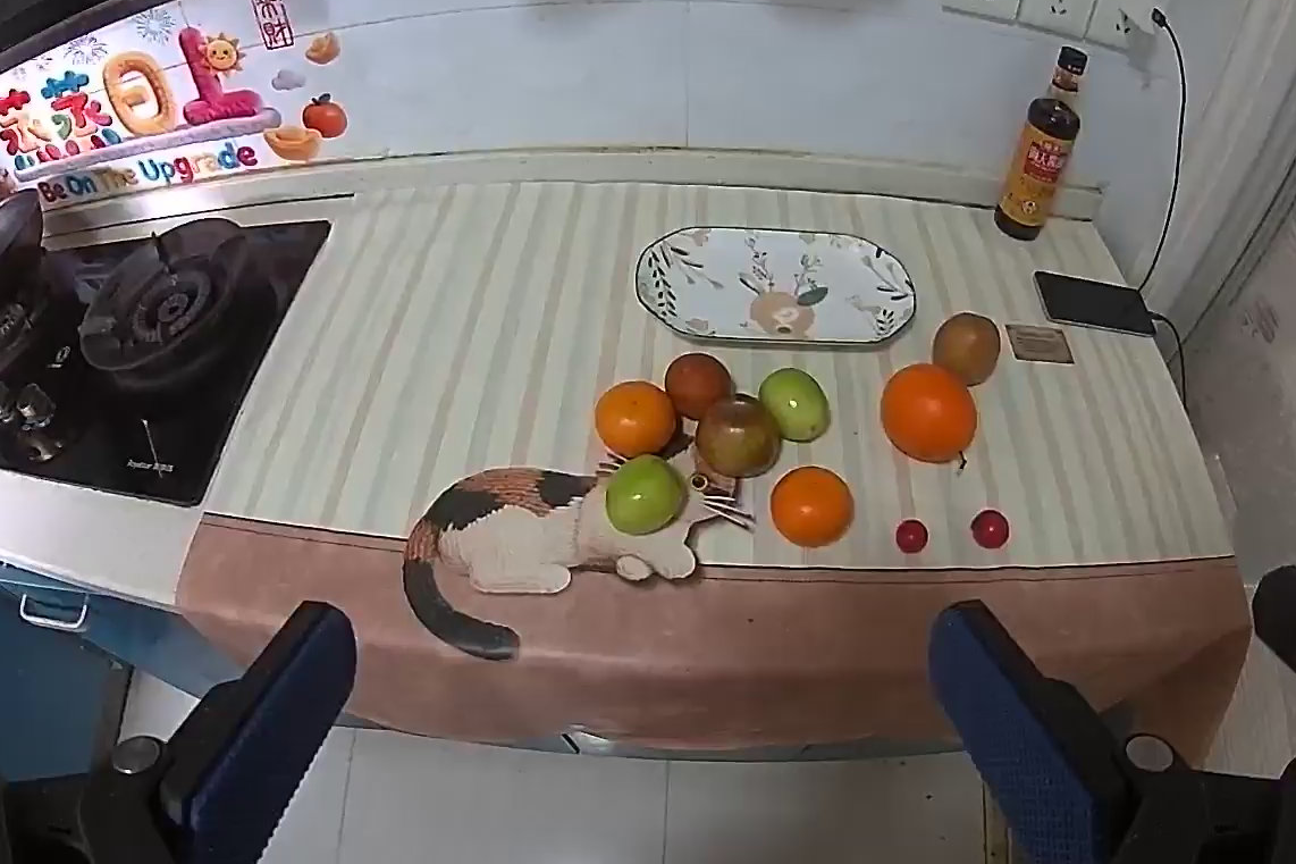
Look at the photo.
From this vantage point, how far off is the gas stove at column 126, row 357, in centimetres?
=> The gas stove at column 126, row 357 sits about 63.8 centimetres away.
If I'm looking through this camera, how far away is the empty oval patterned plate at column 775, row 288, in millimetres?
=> The empty oval patterned plate at column 775, row 288 sits about 689 millimetres away.
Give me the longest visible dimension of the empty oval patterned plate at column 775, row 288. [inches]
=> It measures roughly 11.3 inches.
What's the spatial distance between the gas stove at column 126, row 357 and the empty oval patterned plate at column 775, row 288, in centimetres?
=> Just about 72.8 centimetres.
